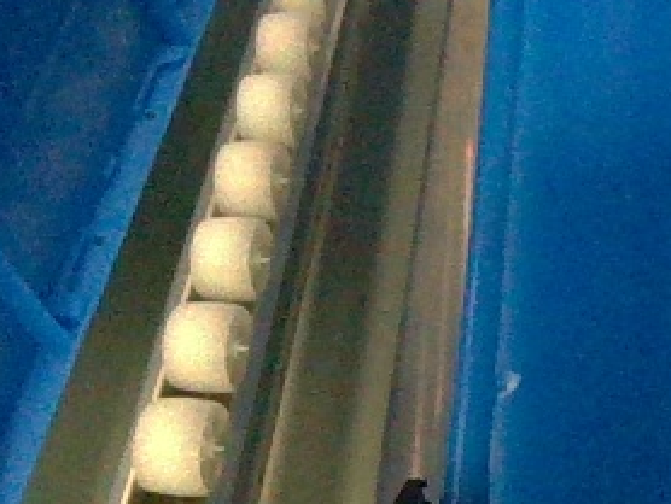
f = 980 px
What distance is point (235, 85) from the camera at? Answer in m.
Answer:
About 0.407 meters.
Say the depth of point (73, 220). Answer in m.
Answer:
About 0.325 meters.
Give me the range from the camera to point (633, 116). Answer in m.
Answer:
About 0.086 meters.
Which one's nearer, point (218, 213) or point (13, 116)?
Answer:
Point (13, 116).
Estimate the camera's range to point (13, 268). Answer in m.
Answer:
About 0.293 meters.
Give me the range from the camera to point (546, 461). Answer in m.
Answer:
About 0.073 meters.
